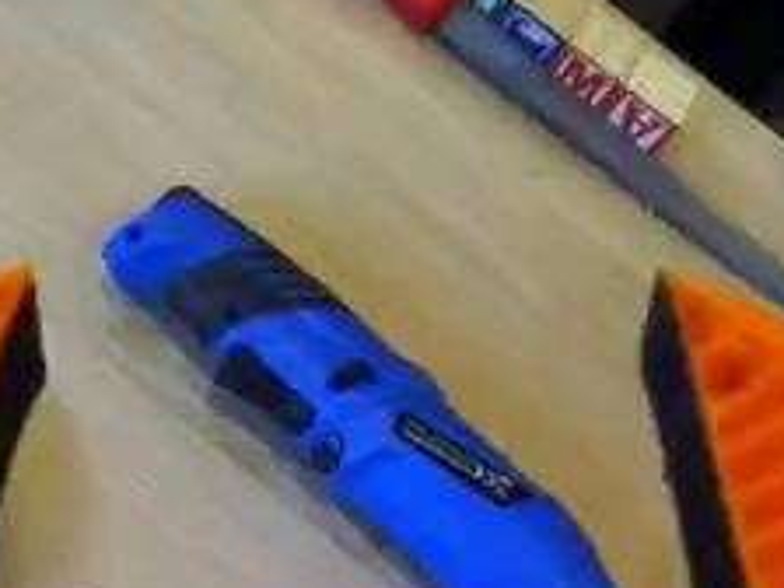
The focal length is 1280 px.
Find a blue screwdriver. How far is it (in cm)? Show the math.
Position in the image: (334, 397)
Edges: (341, 505), (443, 394)
Apparent span = √((443 - 341)² + (505 - 394)²) = 151 px
True span ≈ 4.8 cm
Distance from the camera = focal length × true span / apparent span = 1280 × 4.8 / 151 = 40.7 cm
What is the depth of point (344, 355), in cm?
41.3
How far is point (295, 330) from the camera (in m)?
0.414
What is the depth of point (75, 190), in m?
0.454
